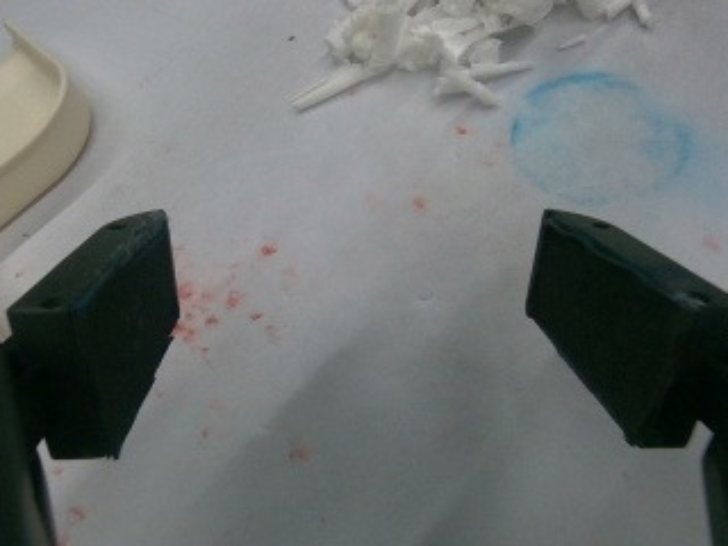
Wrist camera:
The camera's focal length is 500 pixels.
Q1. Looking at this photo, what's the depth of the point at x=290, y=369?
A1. 12.6 centimeters

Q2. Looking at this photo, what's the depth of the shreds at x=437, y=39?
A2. 16.3 centimeters

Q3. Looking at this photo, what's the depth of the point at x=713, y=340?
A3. 7.1 centimeters

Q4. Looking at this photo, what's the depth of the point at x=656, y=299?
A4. 7.3 centimeters

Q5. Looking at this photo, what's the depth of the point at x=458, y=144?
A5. 15.1 centimeters

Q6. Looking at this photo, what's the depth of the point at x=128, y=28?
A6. 21.7 centimeters

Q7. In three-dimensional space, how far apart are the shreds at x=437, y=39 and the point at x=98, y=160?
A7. 12.8 centimeters

